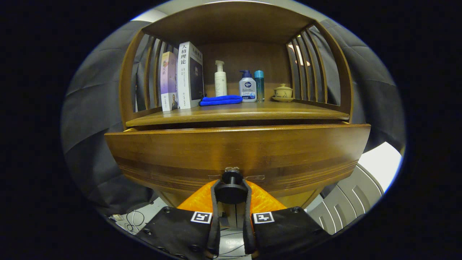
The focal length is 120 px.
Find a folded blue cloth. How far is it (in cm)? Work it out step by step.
Pixel: (221, 100)
Edge pixels: (199, 102), (242, 98)
Span in the image = sqrt((242 - 199)^2 + (102 - 98)^2) = 43 px
Physical span ≈ 13.6 cm
Distance from the camera = focal length * physical span / span in the image = 120 * 13.6 / 43 = 38.0 cm
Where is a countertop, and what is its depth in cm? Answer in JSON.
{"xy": [234, 113], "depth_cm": 18.0}
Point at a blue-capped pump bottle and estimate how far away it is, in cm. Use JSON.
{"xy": [247, 86], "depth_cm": 37.8}
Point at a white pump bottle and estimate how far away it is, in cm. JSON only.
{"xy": [220, 79], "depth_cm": 37.9}
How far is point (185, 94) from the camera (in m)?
0.303
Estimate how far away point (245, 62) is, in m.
0.441
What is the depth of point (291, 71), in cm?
42.1
